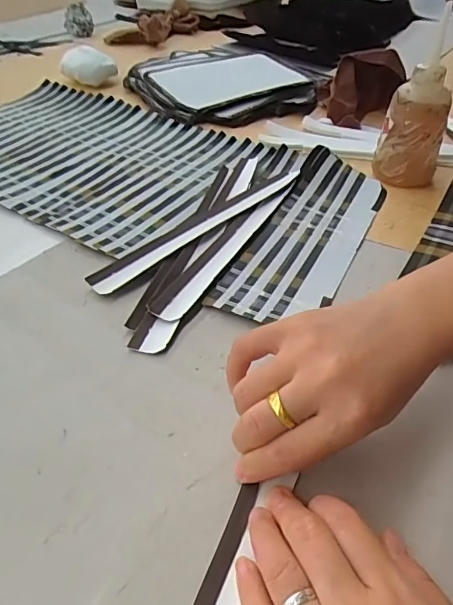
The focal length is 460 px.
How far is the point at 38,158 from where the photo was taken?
52.0cm

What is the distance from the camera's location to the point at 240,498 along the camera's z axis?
0.240 metres

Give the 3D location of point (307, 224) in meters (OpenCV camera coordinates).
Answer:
(0.076, -0.074, 0.432)

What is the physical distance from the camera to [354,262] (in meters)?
0.393

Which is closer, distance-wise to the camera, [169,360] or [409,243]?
[169,360]

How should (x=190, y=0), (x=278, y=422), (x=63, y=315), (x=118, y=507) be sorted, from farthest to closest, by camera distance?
(x=190, y=0)
(x=63, y=315)
(x=118, y=507)
(x=278, y=422)

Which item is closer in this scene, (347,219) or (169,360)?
(169,360)

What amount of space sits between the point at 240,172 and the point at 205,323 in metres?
0.229

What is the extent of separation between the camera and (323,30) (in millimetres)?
828

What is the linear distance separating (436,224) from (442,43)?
34.70 inches

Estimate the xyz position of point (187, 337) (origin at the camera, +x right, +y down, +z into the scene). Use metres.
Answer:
(-0.027, 0.024, 0.325)

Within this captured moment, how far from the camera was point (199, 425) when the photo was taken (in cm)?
27.4

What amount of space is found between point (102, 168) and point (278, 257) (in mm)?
240

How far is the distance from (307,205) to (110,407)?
0.920ft

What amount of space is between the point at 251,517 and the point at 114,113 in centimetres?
54.1

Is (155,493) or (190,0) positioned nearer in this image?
(155,493)

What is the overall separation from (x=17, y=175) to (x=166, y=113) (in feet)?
0.713

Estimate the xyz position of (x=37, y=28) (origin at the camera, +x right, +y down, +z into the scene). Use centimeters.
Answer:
(-38.1, -55.1, 92.7)

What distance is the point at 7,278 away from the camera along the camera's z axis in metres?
0.366

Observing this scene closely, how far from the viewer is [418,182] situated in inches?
19.42

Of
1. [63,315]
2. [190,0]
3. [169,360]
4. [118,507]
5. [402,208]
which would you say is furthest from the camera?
[190,0]

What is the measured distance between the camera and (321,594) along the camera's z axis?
0.578 feet

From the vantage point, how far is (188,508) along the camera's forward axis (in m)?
0.237
